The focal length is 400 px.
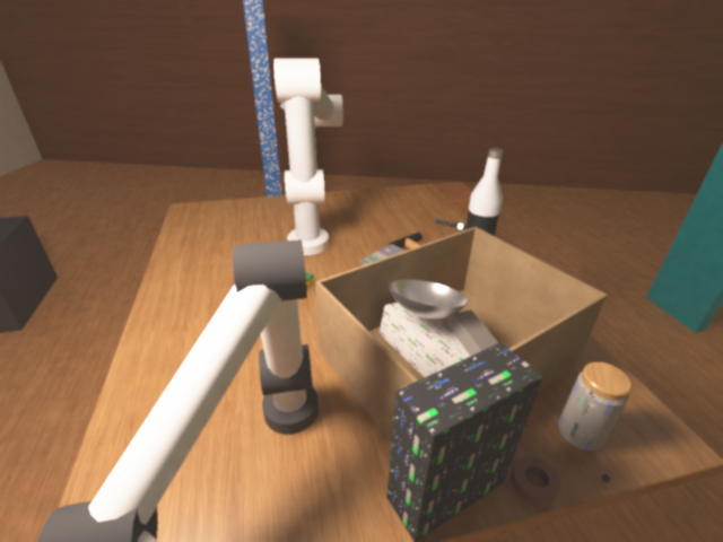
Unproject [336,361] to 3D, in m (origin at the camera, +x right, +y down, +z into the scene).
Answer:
(-0.047, 0.166, 0.739)

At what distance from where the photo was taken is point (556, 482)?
0.567 metres

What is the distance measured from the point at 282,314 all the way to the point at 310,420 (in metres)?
0.250

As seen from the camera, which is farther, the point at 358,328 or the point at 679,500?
the point at 679,500

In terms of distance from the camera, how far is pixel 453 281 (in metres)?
0.939

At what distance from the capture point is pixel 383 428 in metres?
0.648

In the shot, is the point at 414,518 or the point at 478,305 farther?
the point at 478,305

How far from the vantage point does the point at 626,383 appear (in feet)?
1.880

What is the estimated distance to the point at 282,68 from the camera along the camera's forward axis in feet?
2.835

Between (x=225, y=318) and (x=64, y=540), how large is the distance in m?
0.223

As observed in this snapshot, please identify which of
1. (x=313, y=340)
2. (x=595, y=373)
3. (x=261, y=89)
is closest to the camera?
(x=595, y=373)

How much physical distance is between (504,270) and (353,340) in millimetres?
396

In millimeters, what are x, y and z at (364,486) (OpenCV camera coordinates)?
(4, 308, 578)

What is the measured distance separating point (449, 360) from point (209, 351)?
40.8 cm

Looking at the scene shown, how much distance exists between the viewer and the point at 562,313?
768mm

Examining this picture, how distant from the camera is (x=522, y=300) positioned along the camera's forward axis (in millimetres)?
839

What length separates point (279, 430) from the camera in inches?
25.13
